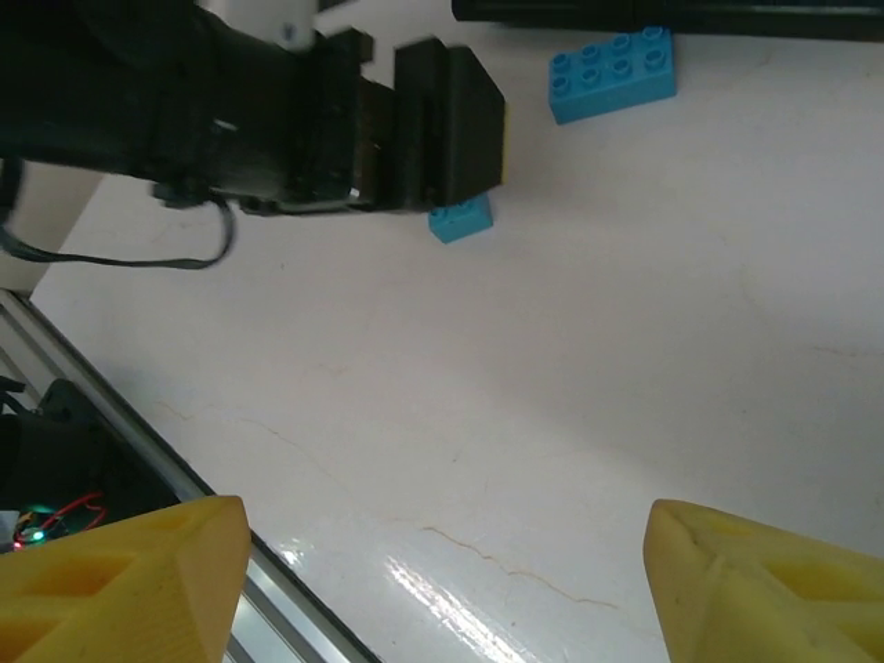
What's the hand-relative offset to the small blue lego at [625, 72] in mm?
91 mm to the right, 67 mm up, 238 mm forward

